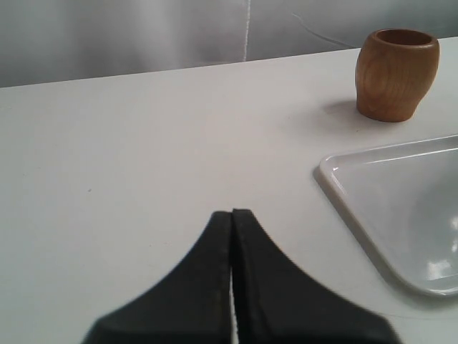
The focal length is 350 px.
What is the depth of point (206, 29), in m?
0.653
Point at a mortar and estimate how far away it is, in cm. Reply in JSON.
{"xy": [396, 74], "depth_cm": 40.8}
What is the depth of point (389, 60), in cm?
40.6
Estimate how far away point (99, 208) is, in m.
0.390
